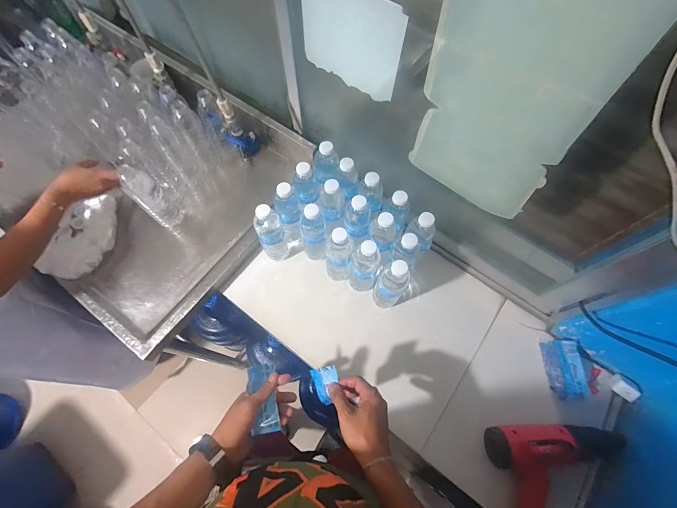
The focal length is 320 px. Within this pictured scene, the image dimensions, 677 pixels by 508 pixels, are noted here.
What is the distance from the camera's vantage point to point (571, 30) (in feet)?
1.210

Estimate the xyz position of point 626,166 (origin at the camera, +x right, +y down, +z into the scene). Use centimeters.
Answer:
(65.0, -19.7, 72.7)

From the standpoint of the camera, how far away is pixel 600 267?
595 millimetres

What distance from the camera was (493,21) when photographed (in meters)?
0.413

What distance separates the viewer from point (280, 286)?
840 mm

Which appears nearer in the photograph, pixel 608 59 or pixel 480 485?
pixel 608 59

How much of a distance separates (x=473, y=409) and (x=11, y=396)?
2003mm

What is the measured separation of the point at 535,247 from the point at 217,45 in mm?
1038

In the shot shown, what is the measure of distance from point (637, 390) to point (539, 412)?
0.699 ft

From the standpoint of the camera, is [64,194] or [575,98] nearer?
[575,98]

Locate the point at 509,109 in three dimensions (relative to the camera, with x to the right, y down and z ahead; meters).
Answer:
(0.250, -0.211, 0.471)

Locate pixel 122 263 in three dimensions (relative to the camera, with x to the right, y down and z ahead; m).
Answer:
(-0.554, 0.025, 0.825)

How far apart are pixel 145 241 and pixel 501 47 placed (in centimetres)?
87.0

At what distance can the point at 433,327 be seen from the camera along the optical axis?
783mm

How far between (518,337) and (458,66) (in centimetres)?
63.0

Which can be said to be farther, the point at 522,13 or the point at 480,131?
the point at 480,131

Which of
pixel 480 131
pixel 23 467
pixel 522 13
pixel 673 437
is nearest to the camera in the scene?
pixel 522 13

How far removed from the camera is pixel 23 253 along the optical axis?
2.144 ft

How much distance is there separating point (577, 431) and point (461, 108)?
75.9 cm

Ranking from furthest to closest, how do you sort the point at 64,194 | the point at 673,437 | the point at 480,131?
the point at 64,194 > the point at 673,437 > the point at 480,131

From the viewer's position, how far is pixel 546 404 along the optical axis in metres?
0.737

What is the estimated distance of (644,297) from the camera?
1.844ft

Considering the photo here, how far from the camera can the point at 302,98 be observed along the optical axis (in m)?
0.752
